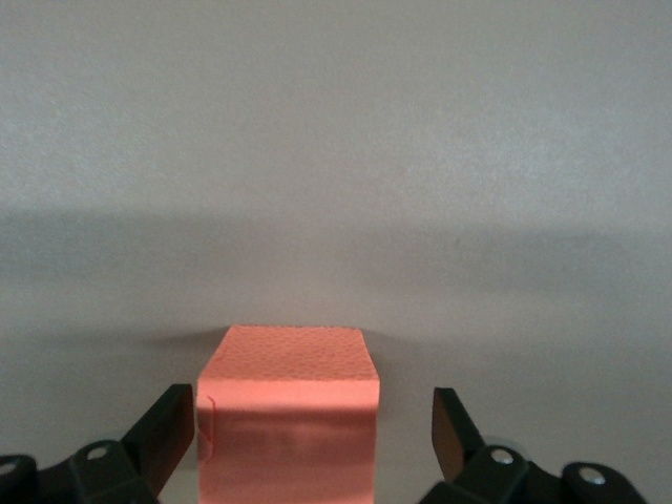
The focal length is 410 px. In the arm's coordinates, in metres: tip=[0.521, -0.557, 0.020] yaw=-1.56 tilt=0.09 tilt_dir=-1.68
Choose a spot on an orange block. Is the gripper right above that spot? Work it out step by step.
Orange block: pixel (289, 411)
Spot straight below the gripper: (313, 410)
Offset right in the picture: about -0.008 m
Offset up in the picture: about 0.016 m
Picture right, in the arm's axes = (cos(yaw), sin(yaw)) = (cos(-1.56), sin(-1.56)) = (0.011, -1.000)
Picture up, in the arm's axes = (-sin(yaw), cos(yaw)) = (1.000, 0.011)
Move = offset right * picture right + offset up * picture up = -0.008 * (0.011, -1.000) + 0.016 * (1.000, 0.011) = (0.016, 0.008) m
New position = tip + move = (0.521, -0.557) + (0.016, 0.008) = (0.537, -0.549) m
Length of the move = sqrt(0.016^2 + 0.008^2) = 0.018 m
Lined up (within 0.02 m)? 0.018 < 0.02, so yes
